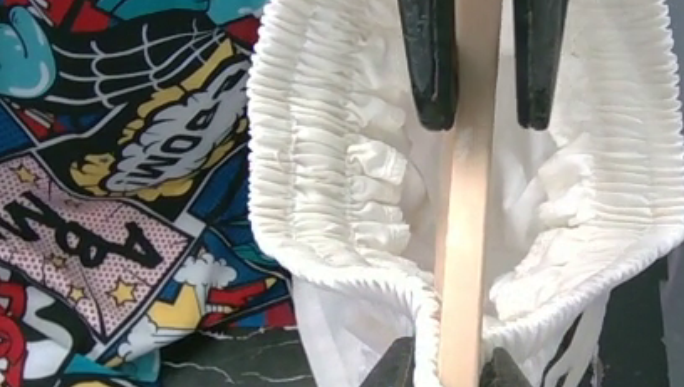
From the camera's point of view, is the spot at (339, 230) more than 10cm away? Yes.
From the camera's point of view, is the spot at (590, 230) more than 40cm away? No.
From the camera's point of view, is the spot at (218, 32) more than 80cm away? No.
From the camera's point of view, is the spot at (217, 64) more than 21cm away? Yes.
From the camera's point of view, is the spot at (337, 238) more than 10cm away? Yes.
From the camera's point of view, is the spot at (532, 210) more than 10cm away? Yes.
